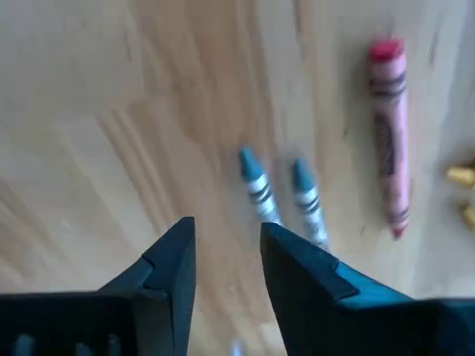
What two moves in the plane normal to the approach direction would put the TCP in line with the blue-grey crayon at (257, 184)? right 1.0 centimetres / up 0.9 centimetres
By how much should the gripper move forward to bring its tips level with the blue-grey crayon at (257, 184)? 2.4 centimetres
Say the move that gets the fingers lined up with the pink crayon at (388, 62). right 4.5 centimetres / up 5.5 centimetres
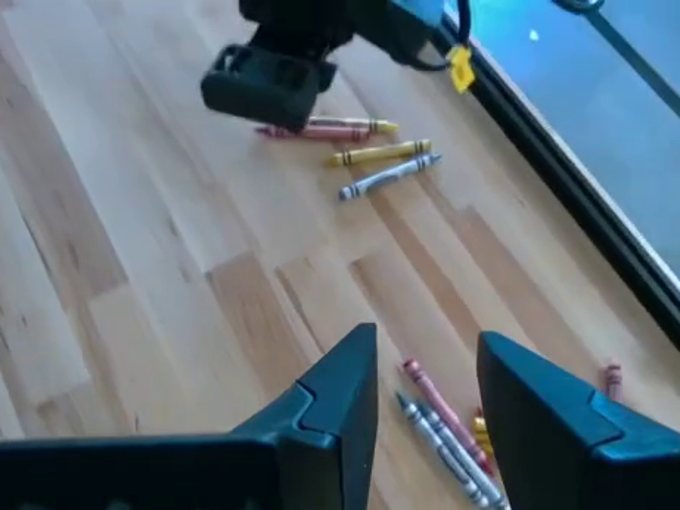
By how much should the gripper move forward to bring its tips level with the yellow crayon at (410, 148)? 30.8 centimetres
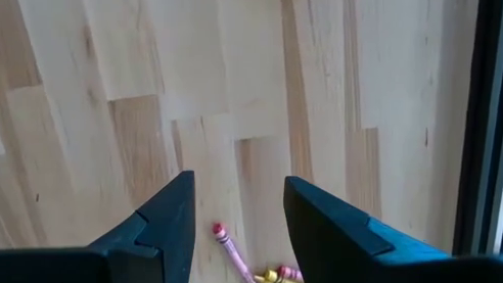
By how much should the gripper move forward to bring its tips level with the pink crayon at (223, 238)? 14.1 centimetres
